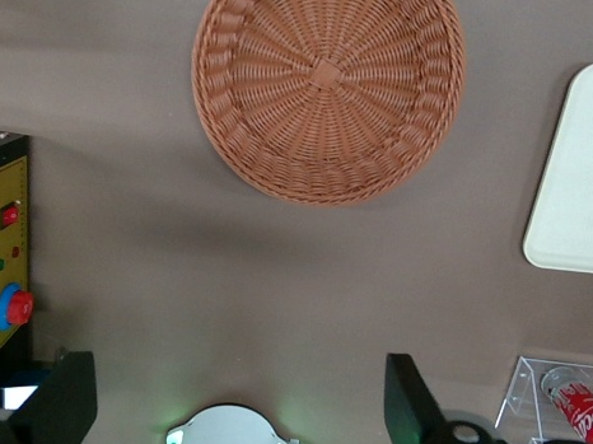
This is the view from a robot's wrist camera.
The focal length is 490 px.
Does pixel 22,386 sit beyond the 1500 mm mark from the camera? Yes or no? no
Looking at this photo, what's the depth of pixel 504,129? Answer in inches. ~24.0 in
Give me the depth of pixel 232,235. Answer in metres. ~0.649 m
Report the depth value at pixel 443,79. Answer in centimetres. ~54.2 cm
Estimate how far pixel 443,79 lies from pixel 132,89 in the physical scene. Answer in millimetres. ~360 mm
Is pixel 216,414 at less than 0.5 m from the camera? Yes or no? no
